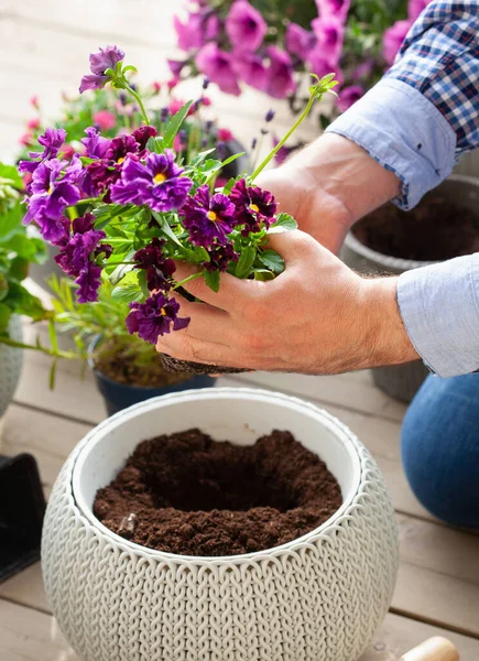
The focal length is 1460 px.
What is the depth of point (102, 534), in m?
1.058
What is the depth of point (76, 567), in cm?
106.3
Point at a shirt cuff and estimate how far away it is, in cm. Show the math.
Position in the image: (402, 137)
Edges: (363, 96), (442, 180)
Apparent span = sqrt((442 - 363)**2 + (180 - 96)**2) = 115 px
Actual span ~ 9.4 cm
Distance = focal length * actual span / apparent span = 1460 * 9.4 / 115 = 119.3 cm
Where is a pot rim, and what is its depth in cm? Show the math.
Position in the image: (209, 394)
Edges: (71, 485), (361, 467)
Apparent span = sqrt((361 - 71)**2 + (485 - 467)**2) = 291 px
Actual span ~ 22.4 cm
Distance = focal length * actual span / apparent span = 1460 * 22.4 / 291 = 112.4 cm
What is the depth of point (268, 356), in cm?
103.9
